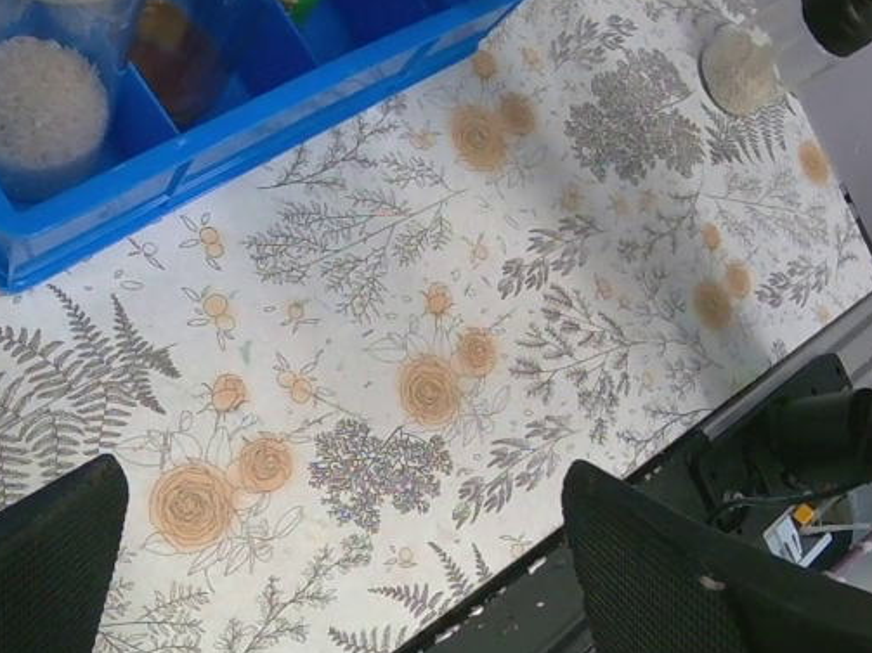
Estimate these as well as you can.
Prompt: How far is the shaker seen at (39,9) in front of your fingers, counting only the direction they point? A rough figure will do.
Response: I'd say 0.13 m.

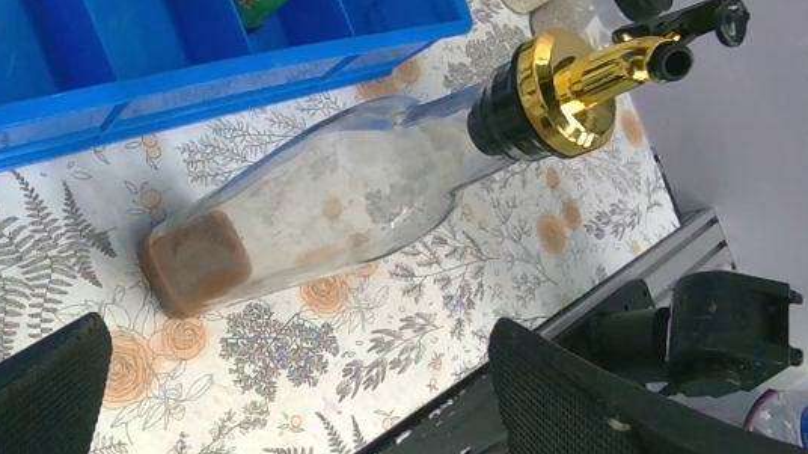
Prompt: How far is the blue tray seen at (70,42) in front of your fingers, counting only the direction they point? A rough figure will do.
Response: I'd say 0.22 m.

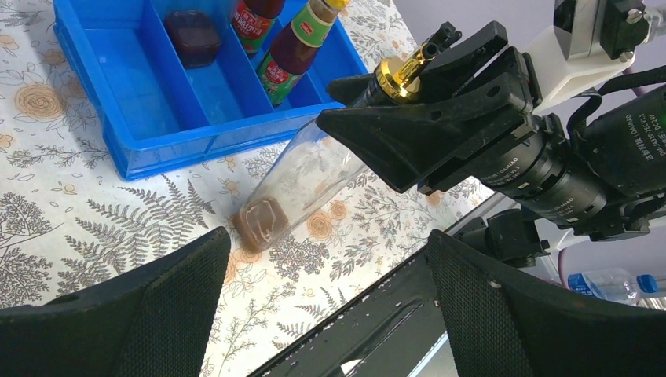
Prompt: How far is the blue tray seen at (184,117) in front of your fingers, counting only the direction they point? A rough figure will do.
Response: I'd say 0.23 m.

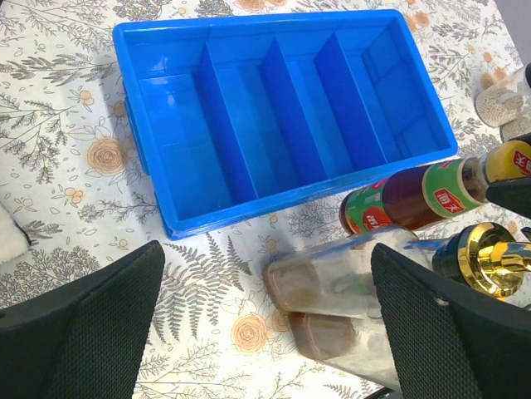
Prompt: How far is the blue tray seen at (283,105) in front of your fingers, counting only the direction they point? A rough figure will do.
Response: I'd say 0.28 m.

